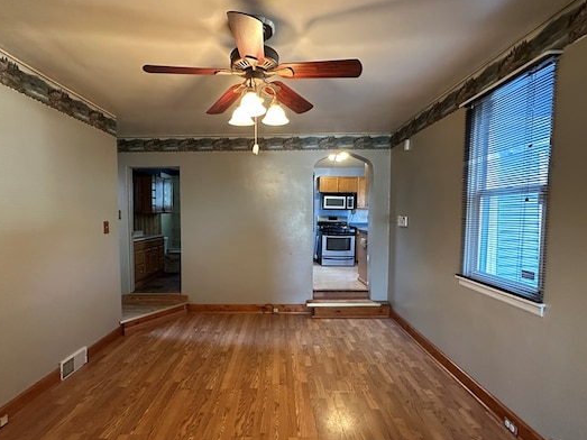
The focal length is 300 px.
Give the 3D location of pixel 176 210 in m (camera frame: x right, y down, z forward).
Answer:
(-2.65, -0.21, 6.62)

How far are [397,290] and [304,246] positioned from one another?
1.33 m

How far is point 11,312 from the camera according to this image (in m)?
1.90

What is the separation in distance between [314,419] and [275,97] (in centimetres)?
215

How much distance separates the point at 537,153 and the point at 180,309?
13.2 ft

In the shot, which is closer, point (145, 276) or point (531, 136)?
point (531, 136)

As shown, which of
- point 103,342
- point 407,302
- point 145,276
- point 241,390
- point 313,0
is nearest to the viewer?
point 313,0

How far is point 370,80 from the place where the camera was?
2.49 metres

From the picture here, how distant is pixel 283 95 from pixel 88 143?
206 cm

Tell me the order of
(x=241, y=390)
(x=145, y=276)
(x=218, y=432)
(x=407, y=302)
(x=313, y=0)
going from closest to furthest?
1. (x=313, y=0)
2. (x=218, y=432)
3. (x=241, y=390)
4. (x=407, y=302)
5. (x=145, y=276)

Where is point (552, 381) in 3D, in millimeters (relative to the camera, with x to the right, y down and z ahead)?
(1398, 877, 1710)

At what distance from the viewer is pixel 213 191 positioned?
415cm

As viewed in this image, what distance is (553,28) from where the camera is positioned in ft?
5.72

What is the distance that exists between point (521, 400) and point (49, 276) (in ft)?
11.2

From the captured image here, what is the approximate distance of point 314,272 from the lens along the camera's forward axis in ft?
20.6

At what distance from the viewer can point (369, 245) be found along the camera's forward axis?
14.4 feet

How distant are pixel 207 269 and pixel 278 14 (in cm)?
332

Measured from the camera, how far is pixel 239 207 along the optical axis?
417 cm

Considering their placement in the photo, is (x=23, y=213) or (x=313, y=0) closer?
(x=313, y=0)

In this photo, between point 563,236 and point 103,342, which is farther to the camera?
point 103,342

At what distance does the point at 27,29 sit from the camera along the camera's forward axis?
66.4 inches

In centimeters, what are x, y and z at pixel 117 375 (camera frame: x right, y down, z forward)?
(-151, 133, 244)

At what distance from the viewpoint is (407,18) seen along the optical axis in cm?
171
